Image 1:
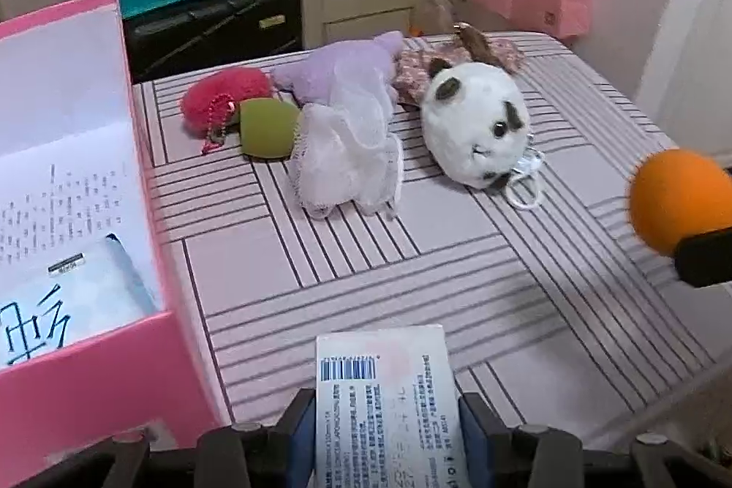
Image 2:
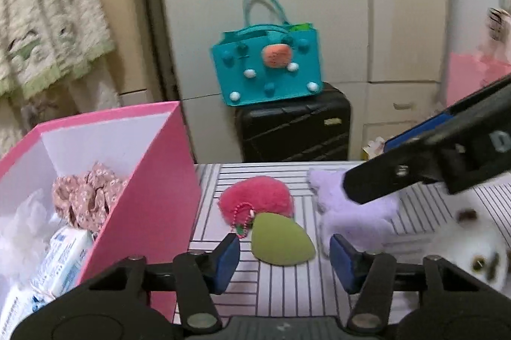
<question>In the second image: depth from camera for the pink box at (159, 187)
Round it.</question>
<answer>It's about 19 cm away.</answer>
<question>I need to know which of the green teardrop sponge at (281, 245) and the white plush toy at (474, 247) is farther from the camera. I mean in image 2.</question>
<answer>The green teardrop sponge, by depth.</answer>
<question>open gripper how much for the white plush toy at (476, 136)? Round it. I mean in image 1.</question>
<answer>About 7 cm, judging by the image.</answer>
